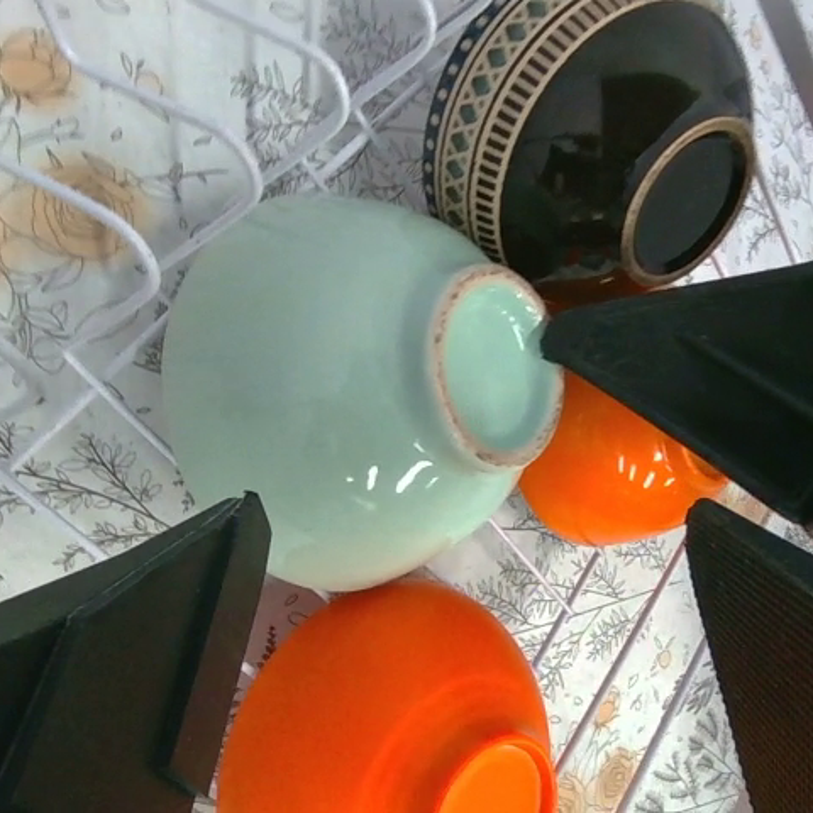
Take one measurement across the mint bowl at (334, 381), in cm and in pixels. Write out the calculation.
Real span ≈ 10.3 cm
Edges: (207, 245), (490, 515)
Span in the image = √((490 − 207)² + (515 − 245)²) = 391 px
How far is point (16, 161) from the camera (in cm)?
19.5
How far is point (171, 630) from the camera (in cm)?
10.5
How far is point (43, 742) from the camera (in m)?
0.074
